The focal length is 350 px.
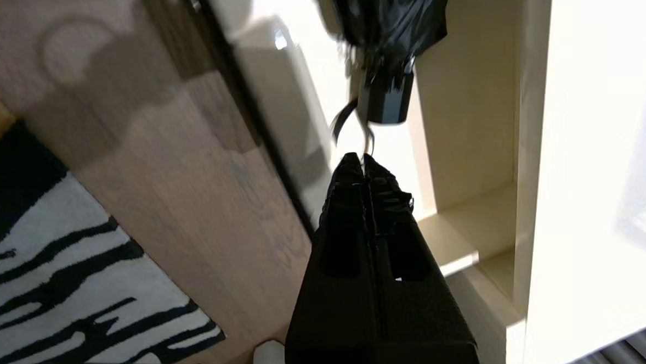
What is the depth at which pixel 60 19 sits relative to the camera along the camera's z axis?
1.477ft

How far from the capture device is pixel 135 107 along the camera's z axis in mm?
525

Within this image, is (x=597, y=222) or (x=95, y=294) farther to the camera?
(x=95, y=294)

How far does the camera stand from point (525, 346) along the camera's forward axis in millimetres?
317

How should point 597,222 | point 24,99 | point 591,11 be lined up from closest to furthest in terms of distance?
point 591,11, point 597,222, point 24,99

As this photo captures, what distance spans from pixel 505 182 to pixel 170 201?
1.716 ft

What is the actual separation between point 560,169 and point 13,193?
0.70 metres

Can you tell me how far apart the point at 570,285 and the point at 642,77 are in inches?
6.92

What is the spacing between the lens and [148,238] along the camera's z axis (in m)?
0.64

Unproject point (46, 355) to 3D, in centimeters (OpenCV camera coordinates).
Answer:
(-57.7, 36.1, 72.8)

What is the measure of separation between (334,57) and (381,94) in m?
0.04

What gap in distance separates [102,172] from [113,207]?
0.07 meters

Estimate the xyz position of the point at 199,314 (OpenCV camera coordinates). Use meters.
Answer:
(-0.270, 0.288, 0.765)

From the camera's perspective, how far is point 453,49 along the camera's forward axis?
0.948 feet

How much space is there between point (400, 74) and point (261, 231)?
518mm

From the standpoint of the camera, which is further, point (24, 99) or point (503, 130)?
point (24, 99)

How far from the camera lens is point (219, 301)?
767 mm

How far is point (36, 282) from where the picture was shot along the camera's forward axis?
62.7cm

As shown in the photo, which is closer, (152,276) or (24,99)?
(24,99)

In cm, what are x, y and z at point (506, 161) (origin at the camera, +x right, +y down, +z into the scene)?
(19.3, -2.2, 36.7)

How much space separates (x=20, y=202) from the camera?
550 millimetres

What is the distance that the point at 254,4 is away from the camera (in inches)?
9.01

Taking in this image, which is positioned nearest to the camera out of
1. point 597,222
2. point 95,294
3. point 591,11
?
point 591,11
